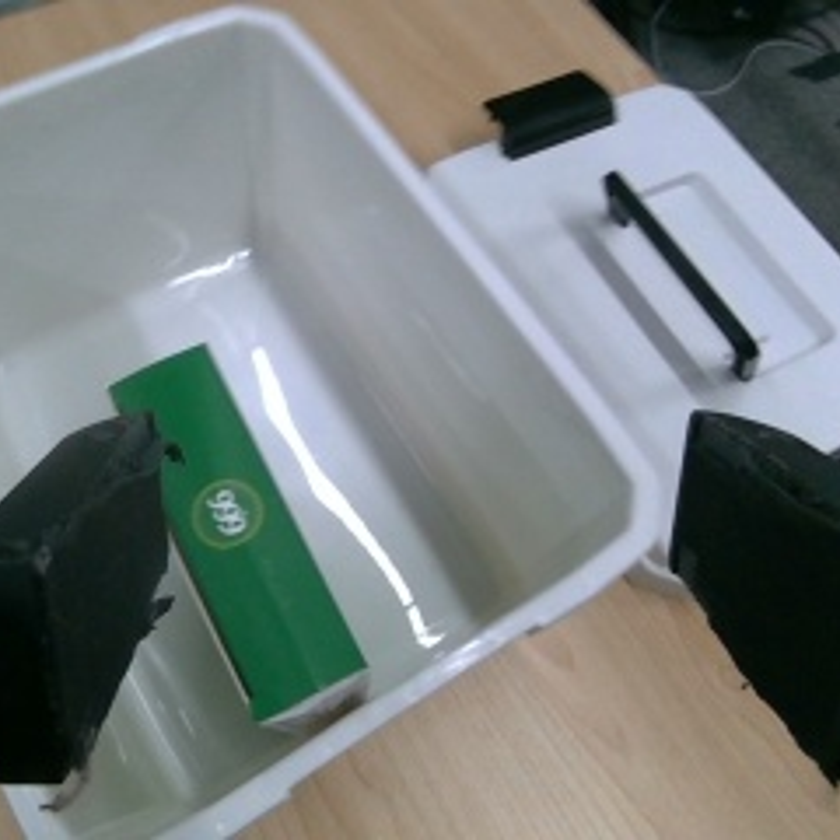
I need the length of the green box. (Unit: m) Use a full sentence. The physical length of the green box comes to roughly 0.094 m.
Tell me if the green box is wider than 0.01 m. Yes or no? yes
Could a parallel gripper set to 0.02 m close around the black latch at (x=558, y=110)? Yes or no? no
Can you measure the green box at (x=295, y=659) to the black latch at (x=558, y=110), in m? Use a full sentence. Between the green box at (x=295, y=659) and the black latch at (x=558, y=110), the distance is 0.327 m.
